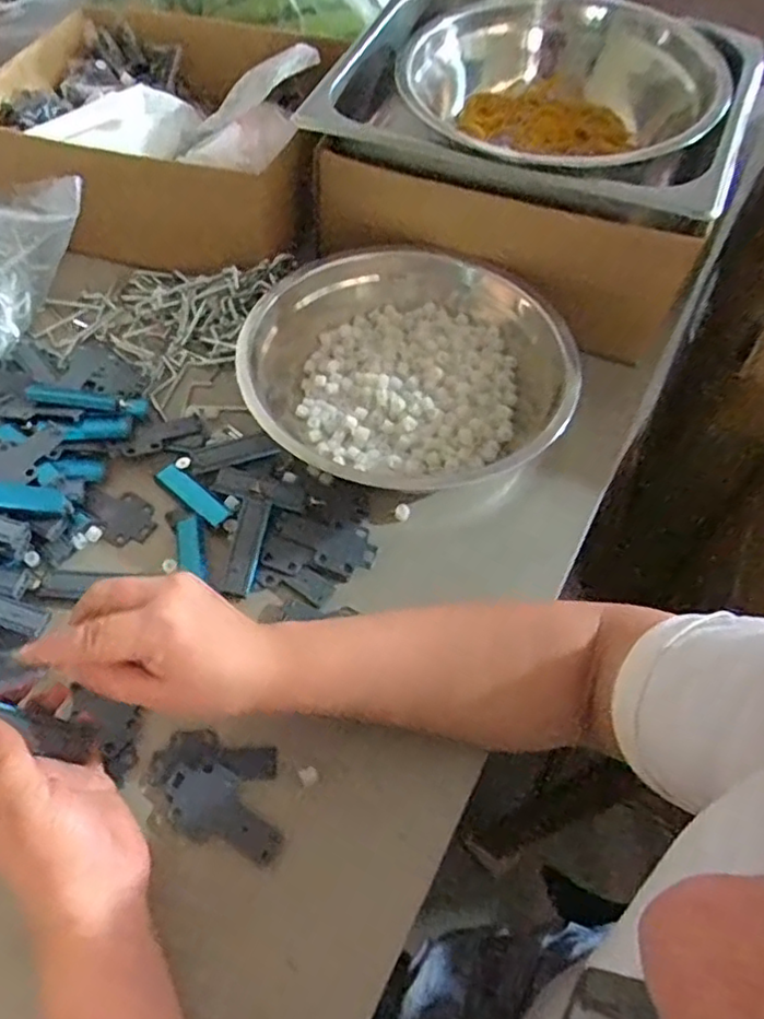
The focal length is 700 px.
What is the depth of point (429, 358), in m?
0.51
